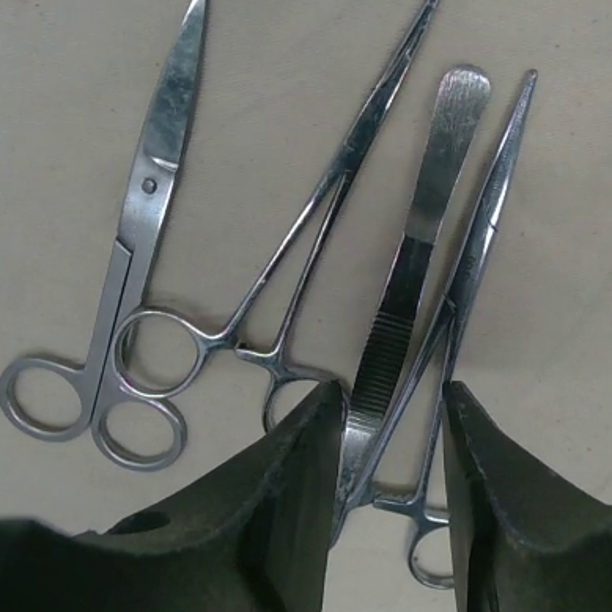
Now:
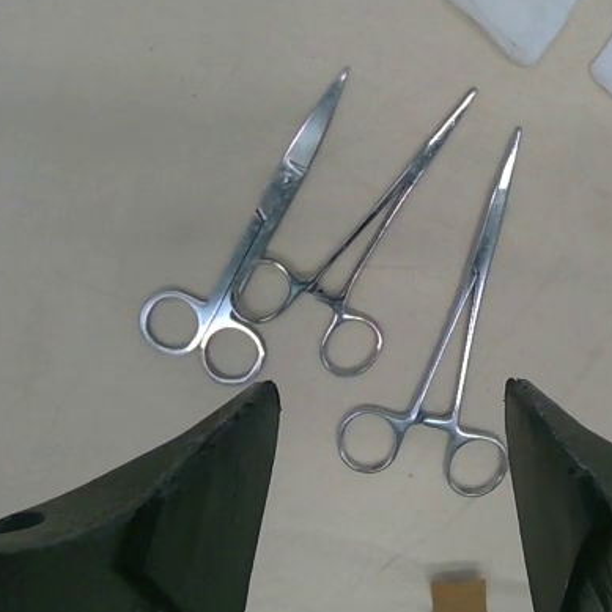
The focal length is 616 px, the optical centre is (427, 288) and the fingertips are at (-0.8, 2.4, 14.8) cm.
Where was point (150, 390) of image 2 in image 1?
[45, 480]
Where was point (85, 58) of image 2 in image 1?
out of view
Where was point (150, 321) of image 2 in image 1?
[15, 399]
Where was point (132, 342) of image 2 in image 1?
[1, 426]
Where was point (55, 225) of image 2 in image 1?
out of view
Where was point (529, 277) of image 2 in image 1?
[564, 299]
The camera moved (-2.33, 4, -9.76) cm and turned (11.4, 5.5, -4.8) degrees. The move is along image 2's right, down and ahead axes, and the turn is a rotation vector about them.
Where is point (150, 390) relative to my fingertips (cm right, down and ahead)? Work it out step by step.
Same point in image 1: (45, 480)
Lens distortion: small
With the camera's turn undone = (45, 480) rotated by (-11.4, -5.5, 4.8) degrees = (-105, 604)
Parallax in x = -105 - 150 = -255 px
Pixels from centre = -105 - 427 = -532 px
Depth = (focal length · move right - pixels from centre · move ahead) / parallax = (616 · (-2.33) - (-532) · (-9.76)) / (-255) = (-1435.28 - 5192.32) / (-255) = -6627.6 / (-255) = 26.0 cm
Right of the camera = (x - centre x) · depth / focal length = (150 - 427) · 26.0 / 616 = -11.7 cm
Down from the camera = (y - centre y) · depth / focal length = (390 - 288) · 26.0 / 616 = 4.3 cm
Offset = (right, down, depth) - fingertips = (-11.7, 4.3, 26.0) - (-0.8, 2.4, 14.8) = (-10.9, 1.9, 11.2) cm
Between the fingers? no
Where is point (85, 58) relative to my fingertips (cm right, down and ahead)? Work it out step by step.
Same point in image 1: out of view, so can't triangulate
Depth ≈ 22.6 cm
Right of the camera ≈ -12.7 cm
Down from the camera ≈ -8.5 cm
Offset = (right, down, depth) - fingertips = (-12.7, -8.5, 22.6) - (-0.8, 2.4, 14.8) = (-11.9, -10.9, 7.8) cm
Between the fingers? no
